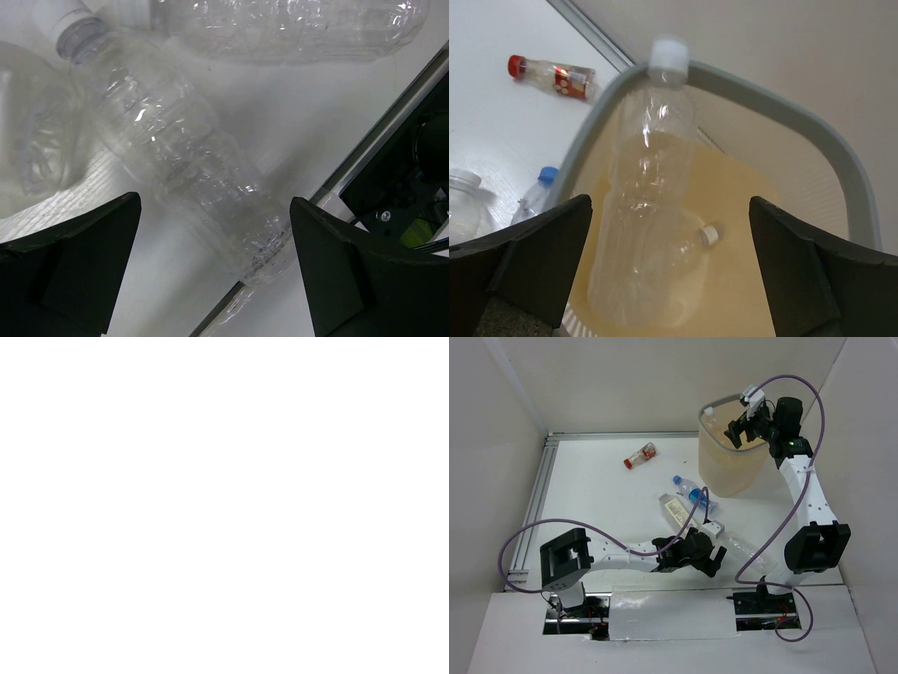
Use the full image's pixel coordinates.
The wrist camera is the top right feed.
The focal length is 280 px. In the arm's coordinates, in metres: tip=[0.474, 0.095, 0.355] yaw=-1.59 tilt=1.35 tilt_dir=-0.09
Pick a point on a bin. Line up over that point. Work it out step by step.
Bin: at (842, 169)
Going straight down, the gripper lands at: (610, 268)
Gap right in the picture ≈ 0.187 m
Gap up in the picture ≈ 0.070 m
Picture right, in the arm's axes = (cos(yaw), sin(yaw)) = (cos(-1.59), sin(-1.59)) = (-0.019, -1.000)
Picture up, in the arm's axes = (-sin(yaw), cos(yaw)) = (1.000, -0.019)
Move = gap right × picture right + gap up × picture up = 0.187 × (-0.019, -1.000) + 0.070 × (1.000, -0.019) = (0.066, -0.188) m
Target = tip + move = (0.474, 0.095) + (0.066, -0.188) = (0.540, -0.093) m
Length of the move = √(0.066² + (-0.188)²) = 0.199 m
Lined up before moving (within 0.02 m)? 0.199 ≥ 0.02, so no
